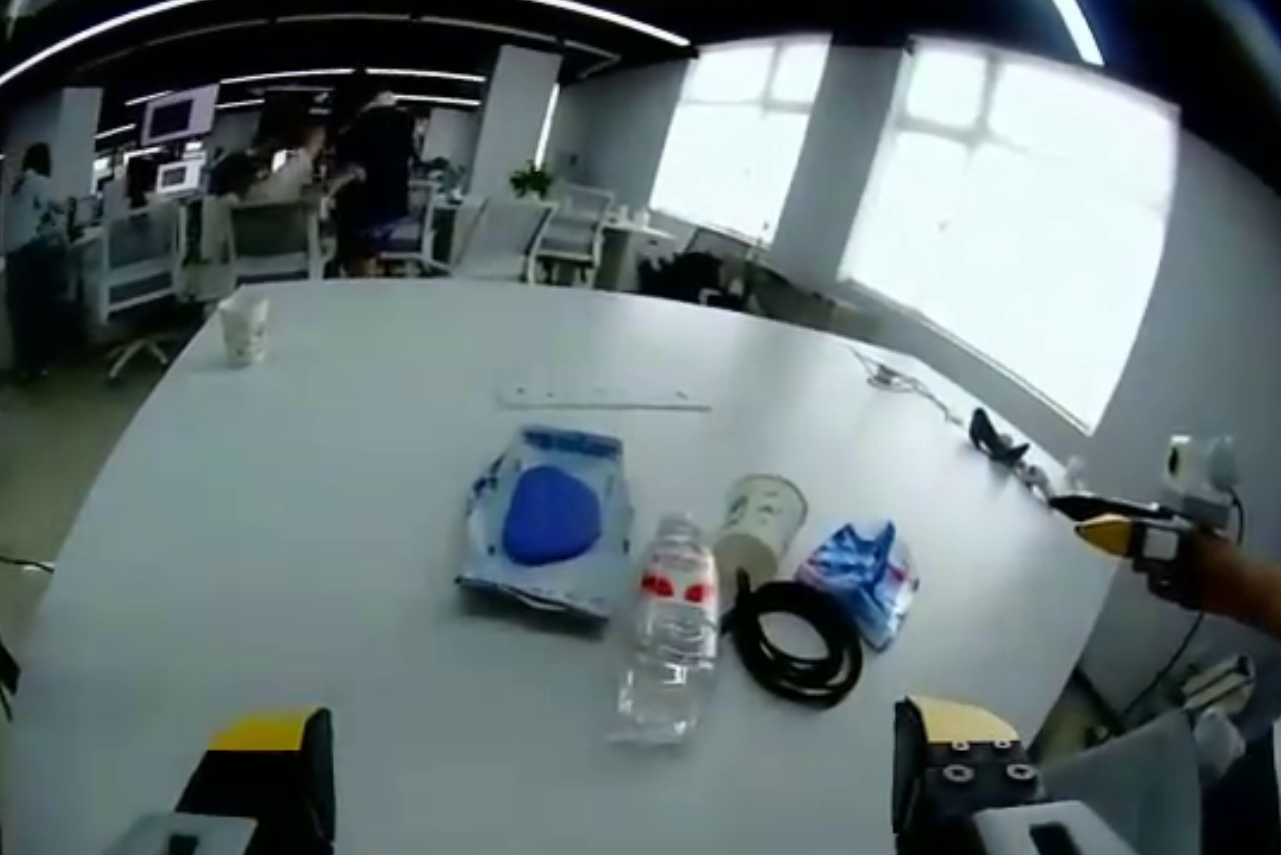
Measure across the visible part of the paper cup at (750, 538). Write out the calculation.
Real size ≈ 5.4 cm
Endpoints: (721, 524), (783, 555)
Size in the image = √((783 - 721)² + (555 - 524)²) = 69 px
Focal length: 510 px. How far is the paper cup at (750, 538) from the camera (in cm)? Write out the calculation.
Distance = focal length × real size / size in the image = 510 × 5.4 / 69 = 39.9 cm
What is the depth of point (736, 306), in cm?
273.9
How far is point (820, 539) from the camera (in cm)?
47.4
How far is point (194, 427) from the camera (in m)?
0.394
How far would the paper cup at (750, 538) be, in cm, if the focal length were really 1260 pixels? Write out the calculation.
Distance = focal length × real size / size in the image = 1260 × 5.4 / 69 = 98.6 cm
